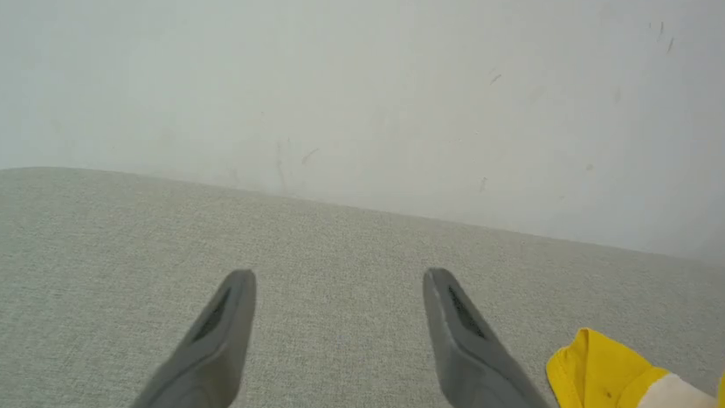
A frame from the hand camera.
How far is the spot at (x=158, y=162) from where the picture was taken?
22.8 inches

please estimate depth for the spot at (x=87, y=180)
15.5 inches

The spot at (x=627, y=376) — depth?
9.0 inches

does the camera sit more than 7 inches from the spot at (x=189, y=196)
Yep

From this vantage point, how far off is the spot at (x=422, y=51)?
19.5 inches

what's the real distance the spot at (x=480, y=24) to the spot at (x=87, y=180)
17.0 inches

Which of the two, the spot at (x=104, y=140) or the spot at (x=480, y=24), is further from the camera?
The spot at (x=104, y=140)

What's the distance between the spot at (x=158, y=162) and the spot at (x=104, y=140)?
2.9 inches

